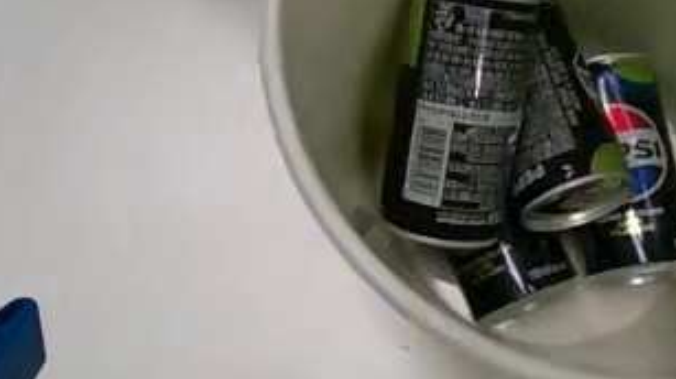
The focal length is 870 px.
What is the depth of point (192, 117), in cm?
47.8
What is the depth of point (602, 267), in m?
0.398
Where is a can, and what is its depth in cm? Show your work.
Location: (463, 71)
Edge pixels: (395, 105), (521, 124)
Size in the image = √((521 − 395)² + (124 − 105)²) = 127 px
True size ≈ 5.3 cm
Distance from the camera = focal length × true size / size in the image = 870 × 5.3 / 127 = 36.3 cm
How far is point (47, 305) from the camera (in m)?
0.440
